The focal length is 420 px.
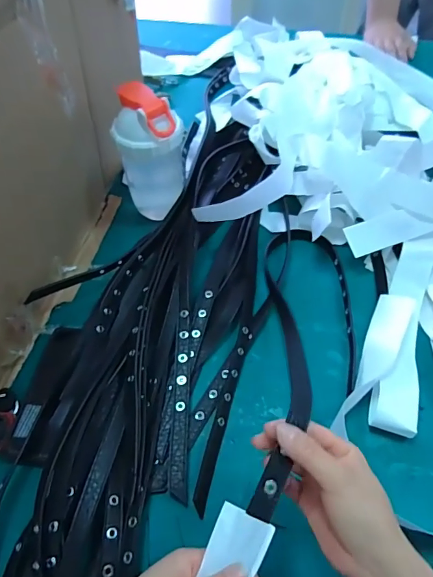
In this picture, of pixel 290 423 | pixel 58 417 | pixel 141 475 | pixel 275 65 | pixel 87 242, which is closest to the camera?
pixel 290 423

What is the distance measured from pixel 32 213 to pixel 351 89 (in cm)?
49.8

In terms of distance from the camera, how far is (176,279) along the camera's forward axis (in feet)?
1.856

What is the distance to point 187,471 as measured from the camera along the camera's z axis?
1.458 ft

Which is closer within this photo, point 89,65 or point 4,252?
point 4,252

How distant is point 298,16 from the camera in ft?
5.365

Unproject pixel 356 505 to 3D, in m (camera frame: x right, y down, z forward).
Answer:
(0.099, 0.155, 0.294)

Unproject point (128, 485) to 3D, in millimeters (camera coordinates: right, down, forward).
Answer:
(-91, 202, 429)

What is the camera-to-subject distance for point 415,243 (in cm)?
59.3

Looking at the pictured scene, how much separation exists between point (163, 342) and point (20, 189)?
9.43 inches

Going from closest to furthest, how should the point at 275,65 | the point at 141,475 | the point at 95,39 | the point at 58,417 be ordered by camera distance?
the point at 141,475
the point at 58,417
the point at 95,39
the point at 275,65

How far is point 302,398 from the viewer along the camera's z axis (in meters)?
0.362

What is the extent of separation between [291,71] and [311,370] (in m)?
0.562

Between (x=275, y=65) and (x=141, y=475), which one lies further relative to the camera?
(x=275, y=65)

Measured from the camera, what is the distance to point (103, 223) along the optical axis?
679 mm

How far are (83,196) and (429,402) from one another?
544 mm

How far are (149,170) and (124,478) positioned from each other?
45.0 centimetres

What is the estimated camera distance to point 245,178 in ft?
2.337

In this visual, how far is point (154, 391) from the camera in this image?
49.4 centimetres

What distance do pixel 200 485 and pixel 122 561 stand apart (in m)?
0.099

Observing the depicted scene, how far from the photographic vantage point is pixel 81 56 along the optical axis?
530mm

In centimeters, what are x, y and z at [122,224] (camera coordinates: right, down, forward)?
(-15.3, -10.4, 68.6)

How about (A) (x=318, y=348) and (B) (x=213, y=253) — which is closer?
(A) (x=318, y=348)
